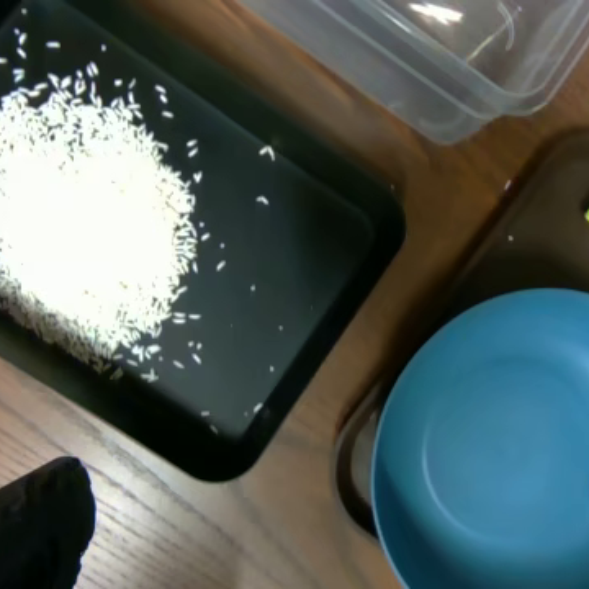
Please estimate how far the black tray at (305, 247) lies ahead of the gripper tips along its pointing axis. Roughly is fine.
23 cm.
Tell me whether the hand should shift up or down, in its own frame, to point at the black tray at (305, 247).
Down.
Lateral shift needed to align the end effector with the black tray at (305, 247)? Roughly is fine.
2 cm to the left.
